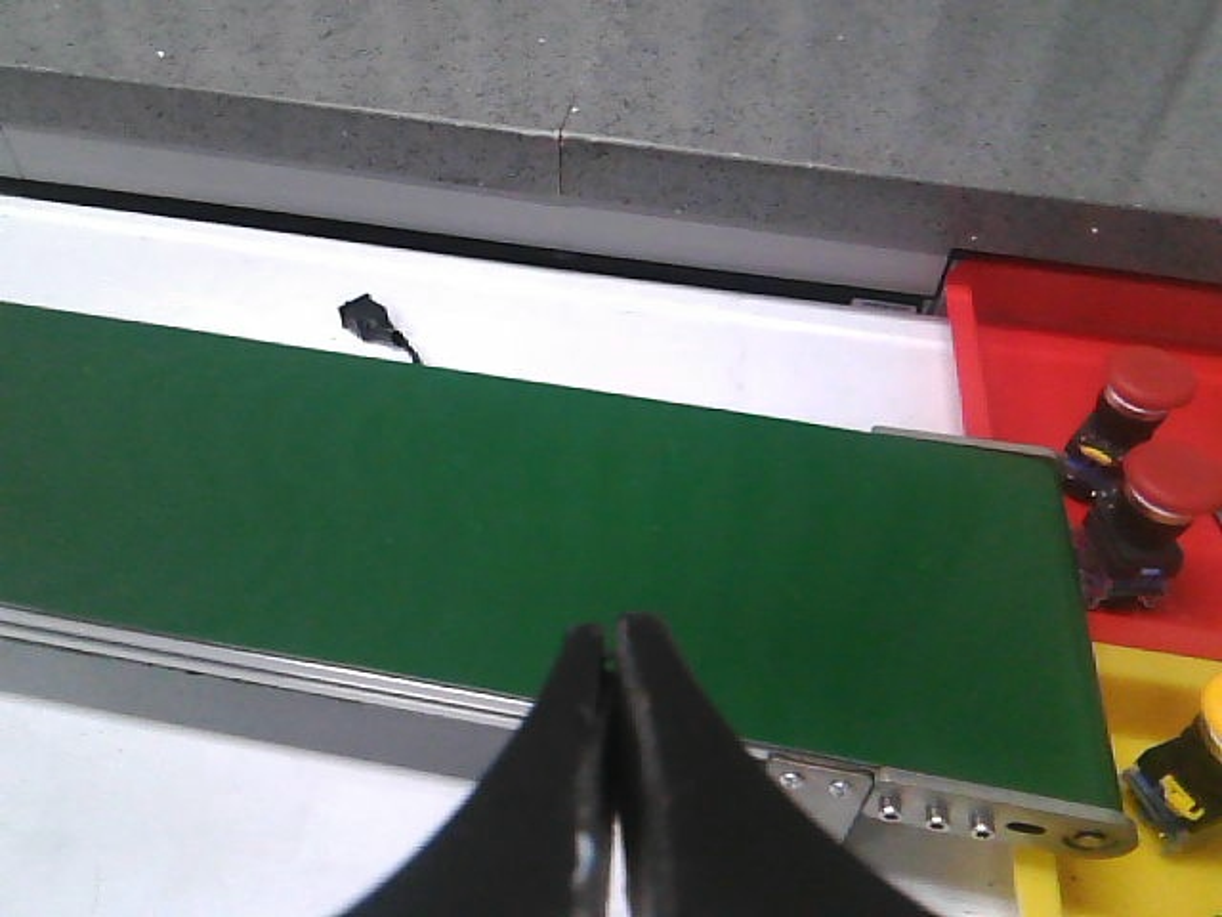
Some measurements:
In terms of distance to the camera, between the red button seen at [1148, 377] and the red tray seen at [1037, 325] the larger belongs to the red tray.
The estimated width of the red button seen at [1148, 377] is 4 cm.
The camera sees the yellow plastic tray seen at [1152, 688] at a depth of 37 cm.
